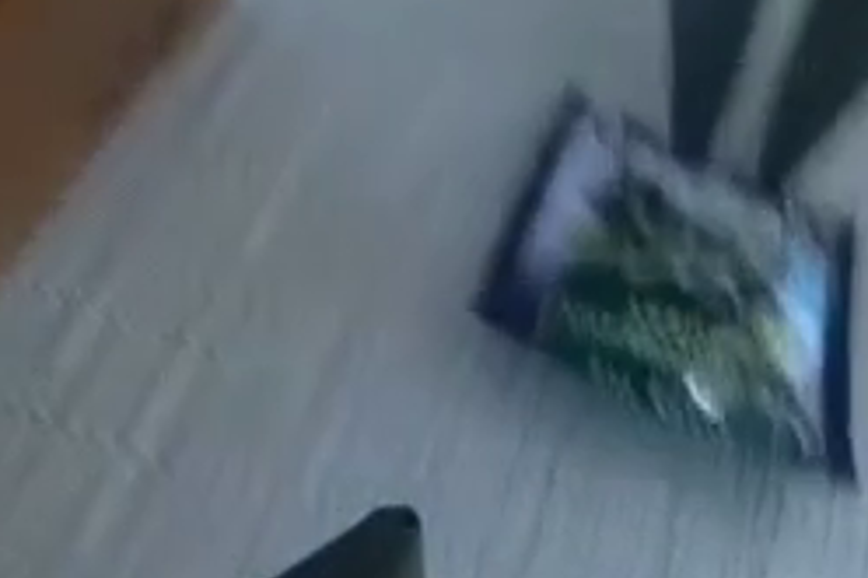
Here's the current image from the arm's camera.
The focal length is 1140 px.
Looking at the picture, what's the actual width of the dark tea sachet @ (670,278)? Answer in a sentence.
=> Edge to edge, the dark tea sachet @ (670,278) spans 2.6 in.
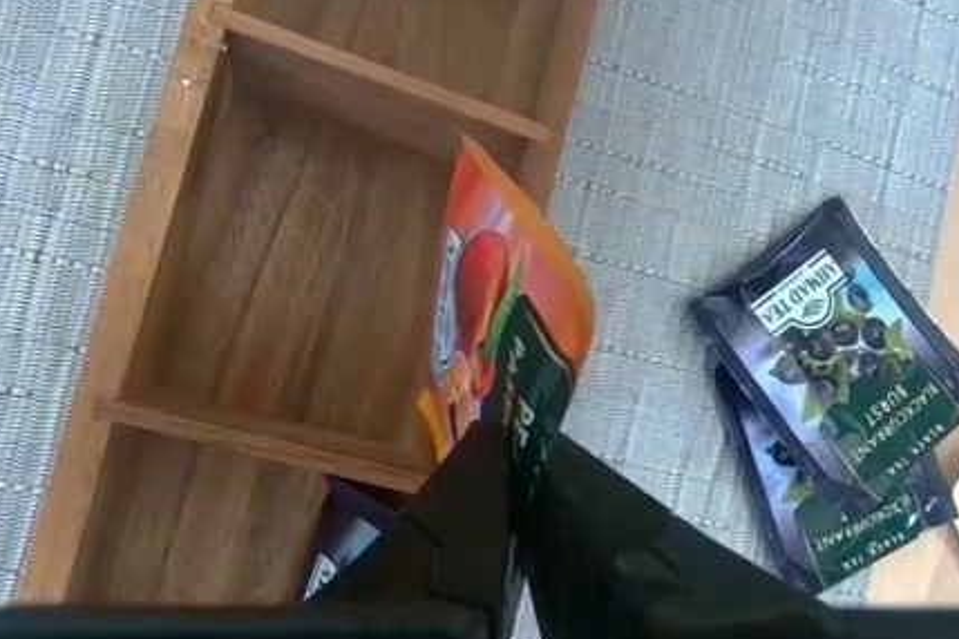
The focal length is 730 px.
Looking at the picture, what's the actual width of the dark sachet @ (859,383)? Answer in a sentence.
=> Edge to edge, the dark sachet @ (859,383) spans 3.0 in.
